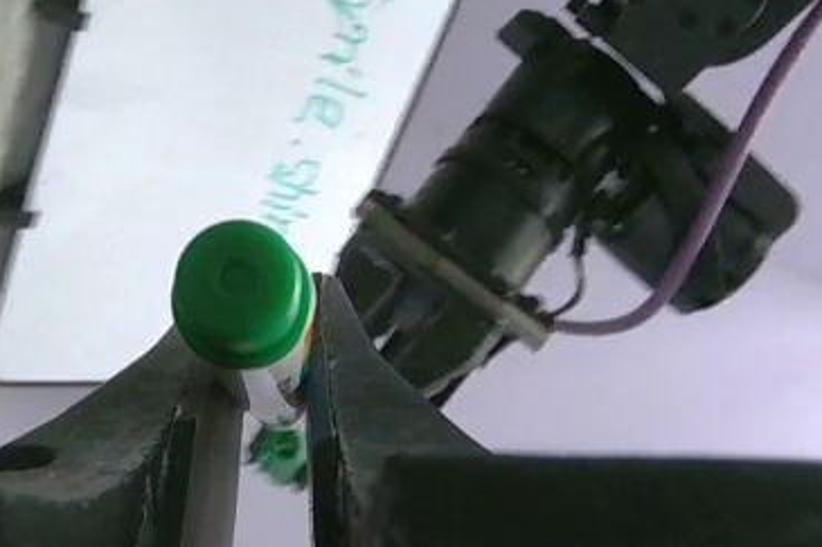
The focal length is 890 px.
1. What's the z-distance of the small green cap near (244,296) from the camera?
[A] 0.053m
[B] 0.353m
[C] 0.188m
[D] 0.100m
D
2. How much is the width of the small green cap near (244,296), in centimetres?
1.6cm
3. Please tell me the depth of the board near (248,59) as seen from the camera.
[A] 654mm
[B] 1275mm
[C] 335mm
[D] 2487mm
A
